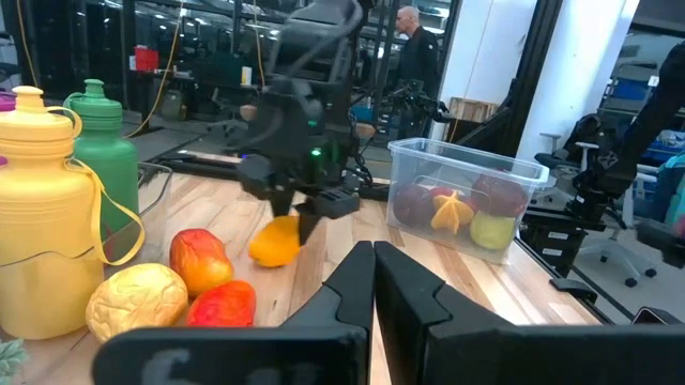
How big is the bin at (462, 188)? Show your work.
True size ≈ 21.7 cm
Edges: (390, 184), (523, 214)
Size in the image = √((523 − 390)² + (214 − 184)²) = 136 px
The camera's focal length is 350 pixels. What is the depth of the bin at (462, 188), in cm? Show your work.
Distance from the camera = focal length × true size ÷ size in the image = 350 × 21.7 ÷ 136 = 55.8 cm
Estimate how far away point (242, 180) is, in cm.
40.4
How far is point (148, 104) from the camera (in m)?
4.44
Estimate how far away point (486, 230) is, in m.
0.55
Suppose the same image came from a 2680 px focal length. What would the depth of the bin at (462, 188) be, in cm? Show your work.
Distance from the camera = focal length × true size ÷ size in the image = 2680 × 21.7 ÷ 136 = 427.6 cm
